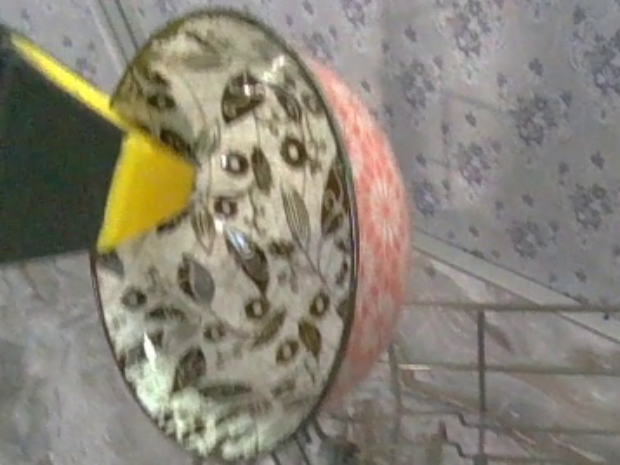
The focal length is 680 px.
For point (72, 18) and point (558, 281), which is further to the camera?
point (72, 18)

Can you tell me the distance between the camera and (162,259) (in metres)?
0.227

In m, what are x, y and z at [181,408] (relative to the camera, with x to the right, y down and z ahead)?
(-0.038, 0.052, 0.200)

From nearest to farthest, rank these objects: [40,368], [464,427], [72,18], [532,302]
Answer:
[464,427] < [532,302] < [40,368] < [72,18]

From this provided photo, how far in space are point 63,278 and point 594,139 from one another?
557 mm

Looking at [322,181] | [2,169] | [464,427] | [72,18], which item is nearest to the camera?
[2,169]

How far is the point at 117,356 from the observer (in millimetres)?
215

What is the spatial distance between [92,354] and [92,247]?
50.0 centimetres

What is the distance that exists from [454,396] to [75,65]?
23.90 inches

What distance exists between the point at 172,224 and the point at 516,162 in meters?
0.411

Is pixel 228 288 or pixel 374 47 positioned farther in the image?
pixel 374 47

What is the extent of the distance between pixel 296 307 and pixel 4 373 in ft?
1.804

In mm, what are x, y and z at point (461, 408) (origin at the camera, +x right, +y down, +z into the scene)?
(123, 144, 536)

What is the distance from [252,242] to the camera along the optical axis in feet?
0.742

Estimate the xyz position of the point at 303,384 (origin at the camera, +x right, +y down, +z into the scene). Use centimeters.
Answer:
(-0.2, 4.6, 20.1)

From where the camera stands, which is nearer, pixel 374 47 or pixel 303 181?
pixel 303 181

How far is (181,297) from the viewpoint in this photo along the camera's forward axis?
8.88 inches

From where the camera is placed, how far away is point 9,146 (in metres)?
0.180

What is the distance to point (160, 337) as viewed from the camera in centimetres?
21.9

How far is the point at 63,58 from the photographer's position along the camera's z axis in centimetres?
85.1

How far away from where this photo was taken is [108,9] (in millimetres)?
853

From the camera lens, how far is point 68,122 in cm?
18.5
